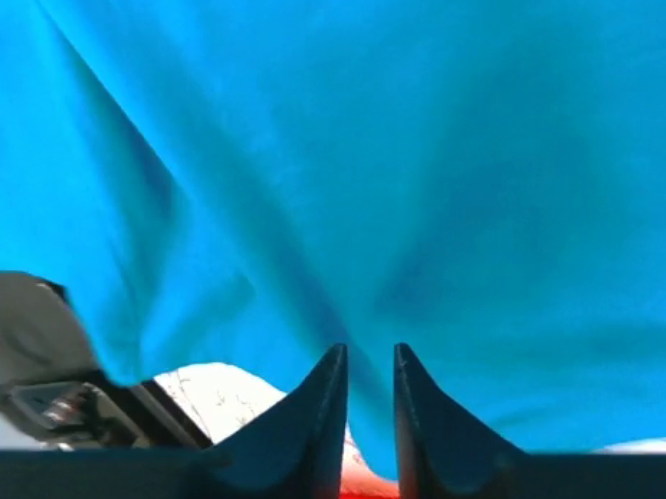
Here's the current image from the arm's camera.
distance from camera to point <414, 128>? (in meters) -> 0.127 meters
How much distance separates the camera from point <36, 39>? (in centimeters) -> 15.8 centimeters
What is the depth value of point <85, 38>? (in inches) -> 5.8 inches
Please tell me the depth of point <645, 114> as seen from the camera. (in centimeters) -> 10.6 centimeters
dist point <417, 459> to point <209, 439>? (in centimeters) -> 20.7 centimeters
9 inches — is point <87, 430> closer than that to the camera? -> no
